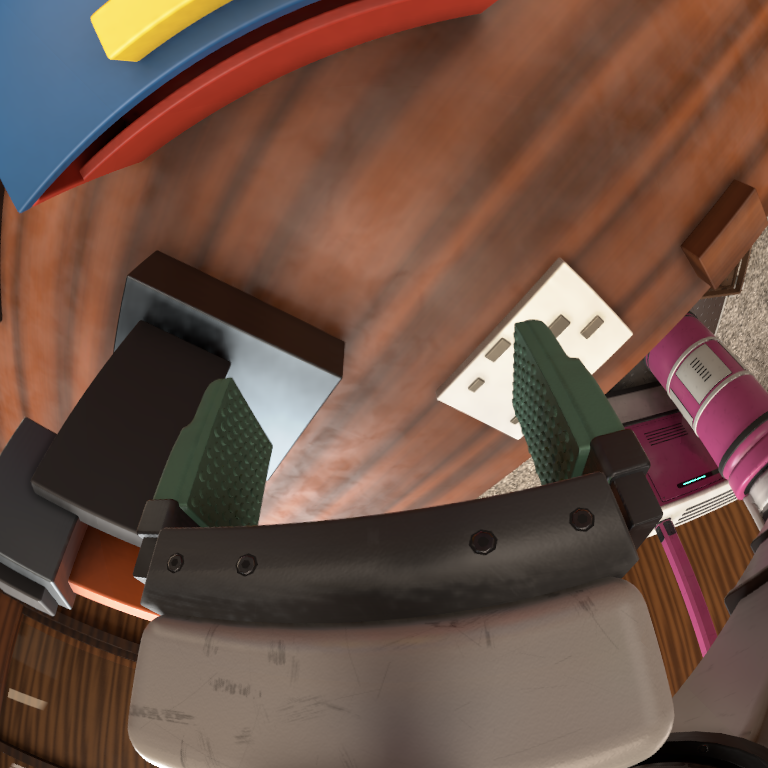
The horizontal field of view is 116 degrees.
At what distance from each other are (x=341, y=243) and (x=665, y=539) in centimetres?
103.3

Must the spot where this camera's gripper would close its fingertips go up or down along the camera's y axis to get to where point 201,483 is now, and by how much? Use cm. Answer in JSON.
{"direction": "down", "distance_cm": 2.5}

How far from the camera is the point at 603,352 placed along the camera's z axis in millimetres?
325

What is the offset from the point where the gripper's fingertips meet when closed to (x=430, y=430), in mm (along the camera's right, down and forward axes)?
(51, 47, 267)

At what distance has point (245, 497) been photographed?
0.383 feet

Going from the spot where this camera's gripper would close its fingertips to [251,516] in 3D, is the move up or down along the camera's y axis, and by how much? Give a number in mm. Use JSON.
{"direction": "down", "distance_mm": 42}

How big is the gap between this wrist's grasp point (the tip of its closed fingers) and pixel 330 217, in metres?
0.176

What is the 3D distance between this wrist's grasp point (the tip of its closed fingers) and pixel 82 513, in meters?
0.161

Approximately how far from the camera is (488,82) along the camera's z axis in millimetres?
190

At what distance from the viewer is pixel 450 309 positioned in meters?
0.306

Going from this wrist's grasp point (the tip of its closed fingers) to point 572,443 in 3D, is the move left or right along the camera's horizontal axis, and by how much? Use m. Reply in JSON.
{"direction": "right", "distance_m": 0.045}

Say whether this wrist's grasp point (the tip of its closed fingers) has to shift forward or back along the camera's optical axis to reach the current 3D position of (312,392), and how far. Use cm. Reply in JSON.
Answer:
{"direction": "forward", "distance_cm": 16.1}

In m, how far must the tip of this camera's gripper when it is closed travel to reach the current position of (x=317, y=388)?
0.166

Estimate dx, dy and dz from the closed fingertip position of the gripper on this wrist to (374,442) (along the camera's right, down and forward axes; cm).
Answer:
(-0.8, 6.1, 27.6)

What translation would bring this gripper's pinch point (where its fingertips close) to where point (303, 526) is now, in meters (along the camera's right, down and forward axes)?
(-0.013, 0.024, -0.064)

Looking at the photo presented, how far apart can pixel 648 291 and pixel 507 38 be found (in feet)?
0.833

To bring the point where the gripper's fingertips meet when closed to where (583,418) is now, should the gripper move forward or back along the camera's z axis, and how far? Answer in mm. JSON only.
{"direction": "back", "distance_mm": 52}

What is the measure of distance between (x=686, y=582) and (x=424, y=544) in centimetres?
103.9

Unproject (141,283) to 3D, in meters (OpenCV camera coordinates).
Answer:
(-0.169, -0.070, 0.222)

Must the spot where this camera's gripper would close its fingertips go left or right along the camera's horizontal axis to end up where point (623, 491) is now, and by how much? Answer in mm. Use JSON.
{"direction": "right", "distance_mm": 50}
